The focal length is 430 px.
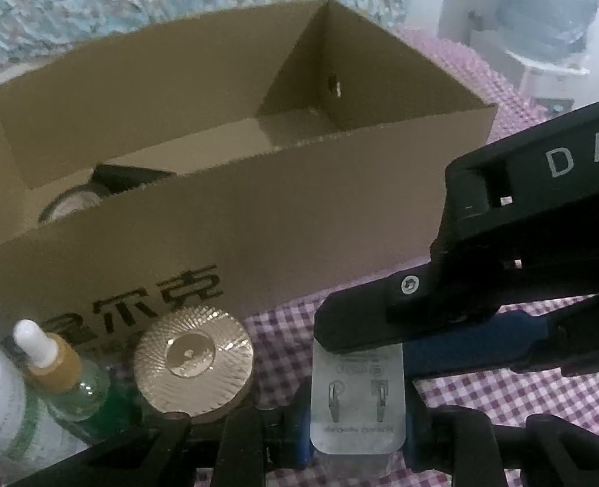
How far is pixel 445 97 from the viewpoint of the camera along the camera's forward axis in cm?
22.7

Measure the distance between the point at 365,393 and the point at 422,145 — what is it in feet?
0.413

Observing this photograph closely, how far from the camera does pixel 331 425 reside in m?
0.112

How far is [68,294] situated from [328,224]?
130 millimetres

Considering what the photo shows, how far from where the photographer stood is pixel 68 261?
0.161 metres

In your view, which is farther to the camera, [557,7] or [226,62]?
[557,7]

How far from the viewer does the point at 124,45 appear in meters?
0.289

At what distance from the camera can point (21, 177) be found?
1.014 feet

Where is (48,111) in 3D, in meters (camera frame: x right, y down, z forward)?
(-0.205, -0.110, 0.291)

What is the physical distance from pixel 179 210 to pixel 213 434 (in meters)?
0.101

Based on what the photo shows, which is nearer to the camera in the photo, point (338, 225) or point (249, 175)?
point (249, 175)

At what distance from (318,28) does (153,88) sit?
0.482ft

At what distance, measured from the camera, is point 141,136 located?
1.146 ft

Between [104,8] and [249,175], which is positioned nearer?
[249,175]

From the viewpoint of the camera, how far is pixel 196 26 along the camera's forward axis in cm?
30.2

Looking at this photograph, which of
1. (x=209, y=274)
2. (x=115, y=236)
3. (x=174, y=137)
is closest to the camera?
(x=115, y=236)

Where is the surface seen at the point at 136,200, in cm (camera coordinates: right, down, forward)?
(-6.4, -1.8, 15.8)

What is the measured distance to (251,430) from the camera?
0.089 m

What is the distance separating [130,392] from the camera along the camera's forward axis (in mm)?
197

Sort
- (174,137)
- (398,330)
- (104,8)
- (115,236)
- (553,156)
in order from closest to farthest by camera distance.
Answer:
(553,156) → (398,330) → (115,236) → (174,137) → (104,8)

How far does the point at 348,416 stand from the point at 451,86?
188 millimetres

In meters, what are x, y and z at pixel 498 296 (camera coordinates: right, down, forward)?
(0.050, 0.013, 0.101)

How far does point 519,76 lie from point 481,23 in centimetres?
23.6
